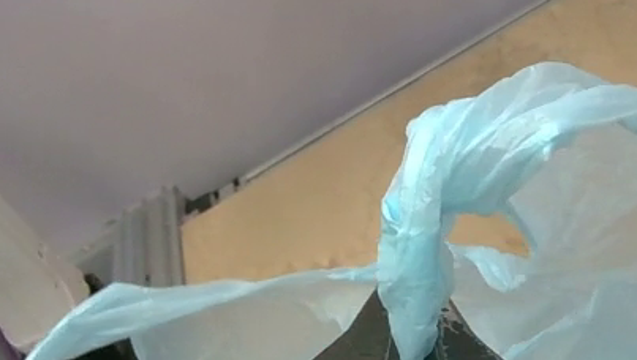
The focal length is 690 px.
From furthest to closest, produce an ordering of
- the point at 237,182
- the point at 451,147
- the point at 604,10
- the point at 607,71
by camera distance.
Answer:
the point at 237,182, the point at 604,10, the point at 607,71, the point at 451,147

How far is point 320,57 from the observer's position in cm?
82.5

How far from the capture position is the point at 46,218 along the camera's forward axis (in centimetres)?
89.8

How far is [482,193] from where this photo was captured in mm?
113

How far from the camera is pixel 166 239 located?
841mm

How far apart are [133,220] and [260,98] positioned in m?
0.223

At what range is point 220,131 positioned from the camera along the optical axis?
2.839 ft

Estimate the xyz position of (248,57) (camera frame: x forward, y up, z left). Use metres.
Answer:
(0.809, 0.141, 0.077)

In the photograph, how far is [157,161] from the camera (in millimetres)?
875

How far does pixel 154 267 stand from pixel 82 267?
4.71 inches

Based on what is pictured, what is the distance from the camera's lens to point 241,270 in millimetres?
748

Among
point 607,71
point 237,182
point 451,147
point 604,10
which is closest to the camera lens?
point 451,147

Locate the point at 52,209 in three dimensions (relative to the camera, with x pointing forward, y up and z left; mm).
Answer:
(890, -35, 318)

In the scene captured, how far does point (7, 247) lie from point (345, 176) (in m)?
0.345

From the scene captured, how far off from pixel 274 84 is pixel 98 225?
0.293 m

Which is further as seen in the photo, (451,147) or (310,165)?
(310,165)

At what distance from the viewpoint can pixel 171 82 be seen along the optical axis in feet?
2.659

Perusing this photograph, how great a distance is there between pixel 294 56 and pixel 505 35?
24.5 cm

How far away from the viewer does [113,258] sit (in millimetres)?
870

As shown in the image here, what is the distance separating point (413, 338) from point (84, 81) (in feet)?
2.450

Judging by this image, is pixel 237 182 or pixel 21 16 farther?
pixel 237 182

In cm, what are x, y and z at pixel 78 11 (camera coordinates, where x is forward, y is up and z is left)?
(73.9, 17.1, 24.0)
